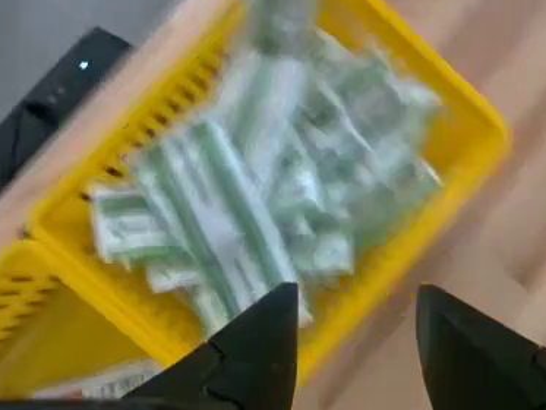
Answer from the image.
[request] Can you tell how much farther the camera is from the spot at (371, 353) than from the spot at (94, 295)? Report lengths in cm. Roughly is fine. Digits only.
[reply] 5
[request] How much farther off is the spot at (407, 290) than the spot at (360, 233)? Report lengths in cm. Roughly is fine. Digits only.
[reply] 5
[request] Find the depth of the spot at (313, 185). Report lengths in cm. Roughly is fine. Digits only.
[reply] 18
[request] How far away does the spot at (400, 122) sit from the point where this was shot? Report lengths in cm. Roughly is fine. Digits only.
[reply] 19
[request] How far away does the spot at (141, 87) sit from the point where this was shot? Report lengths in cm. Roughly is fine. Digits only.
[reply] 24
